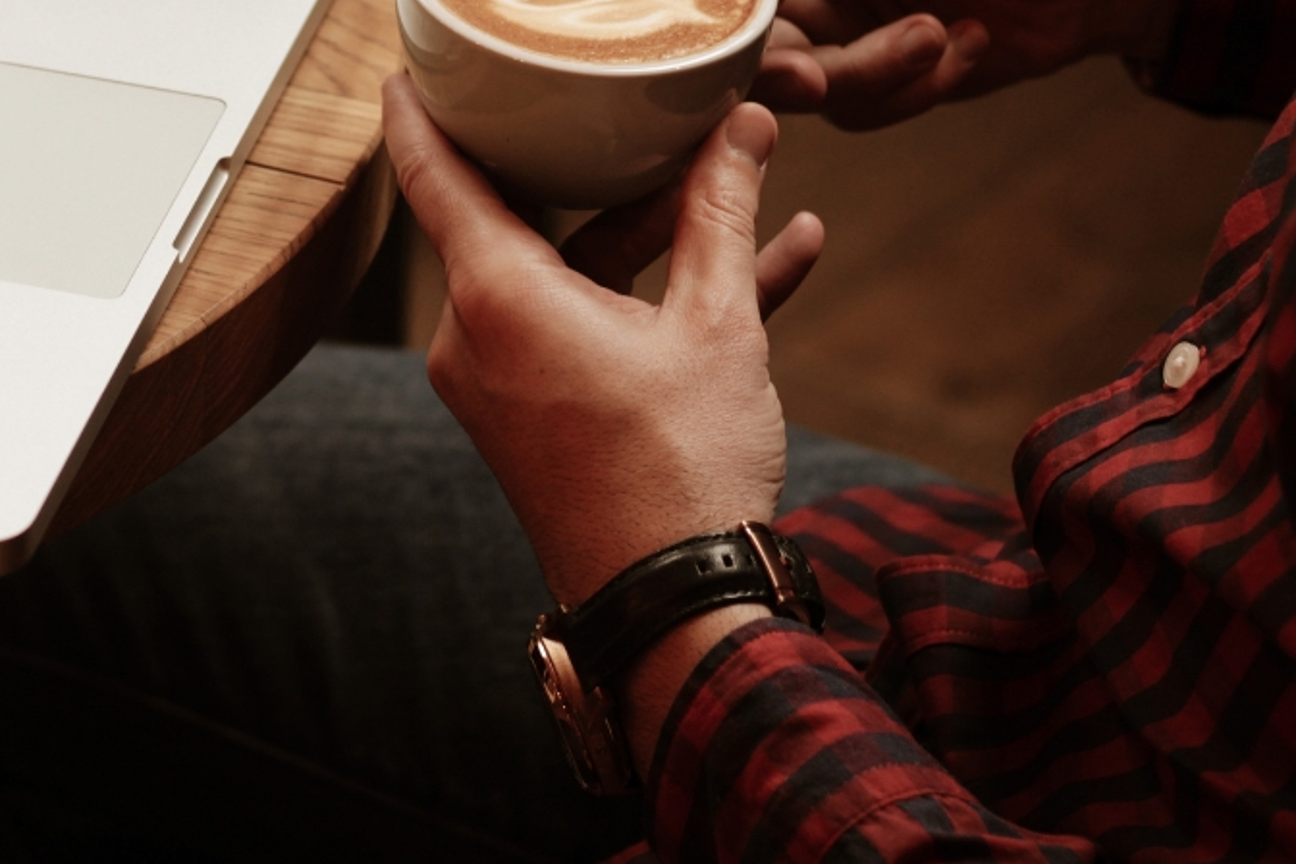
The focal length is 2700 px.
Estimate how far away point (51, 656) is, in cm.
79.6
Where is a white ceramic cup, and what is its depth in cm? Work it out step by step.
Location: (567, 97)
Edges: (405, 54), (747, 87)
Apparent size = sqrt((747 - 405)^2 + (87 - 54)^2) = 344 px
Actual size ≈ 8.4 cm
Distance from the camera = focal length * actual size / apparent size = 2700 * 8.4 / 344 = 65.9 cm
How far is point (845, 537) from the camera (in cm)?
78.1
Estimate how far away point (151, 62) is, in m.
0.705
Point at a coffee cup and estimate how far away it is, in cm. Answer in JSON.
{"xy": [581, 27], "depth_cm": 68.0}
